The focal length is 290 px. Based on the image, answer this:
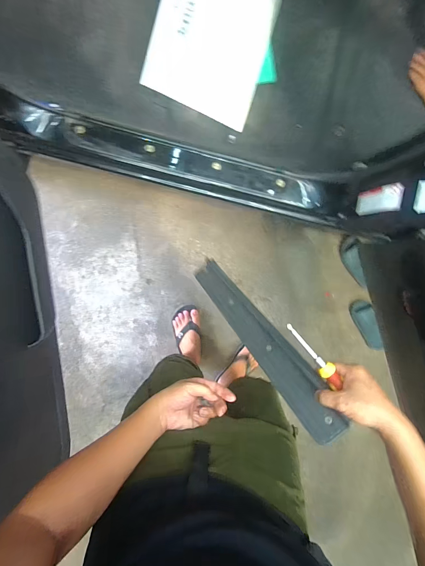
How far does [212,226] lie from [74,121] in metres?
0.646

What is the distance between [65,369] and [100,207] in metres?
0.719

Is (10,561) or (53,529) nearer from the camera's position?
(10,561)

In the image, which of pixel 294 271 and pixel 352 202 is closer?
pixel 352 202

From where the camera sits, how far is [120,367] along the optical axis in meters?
1.275

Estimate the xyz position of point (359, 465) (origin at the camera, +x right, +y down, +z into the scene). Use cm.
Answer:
(78.9, 98.1, 150.9)

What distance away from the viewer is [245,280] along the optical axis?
1315 mm

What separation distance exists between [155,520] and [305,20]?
1158 millimetres

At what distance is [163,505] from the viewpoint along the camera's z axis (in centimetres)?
42.4

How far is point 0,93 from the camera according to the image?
27.24 inches

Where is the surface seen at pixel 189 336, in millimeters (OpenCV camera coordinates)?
(-97, 226, 1205)

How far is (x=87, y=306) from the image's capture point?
1247mm

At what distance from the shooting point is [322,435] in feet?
1.571

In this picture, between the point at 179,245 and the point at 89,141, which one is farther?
the point at 179,245

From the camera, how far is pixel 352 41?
30.13 inches

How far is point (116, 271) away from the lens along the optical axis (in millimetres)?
1245

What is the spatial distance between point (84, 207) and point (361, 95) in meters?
1.045

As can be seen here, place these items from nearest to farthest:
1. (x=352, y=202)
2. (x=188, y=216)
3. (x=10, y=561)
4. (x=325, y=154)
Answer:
(x=10, y=561)
(x=352, y=202)
(x=325, y=154)
(x=188, y=216)

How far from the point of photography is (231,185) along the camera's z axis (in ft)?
2.767

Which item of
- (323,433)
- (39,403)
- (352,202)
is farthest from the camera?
(352,202)

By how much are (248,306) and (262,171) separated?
377 millimetres

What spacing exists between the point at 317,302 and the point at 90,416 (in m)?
1.155

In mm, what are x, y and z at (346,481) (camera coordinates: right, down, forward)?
(730, 1085, 1531)
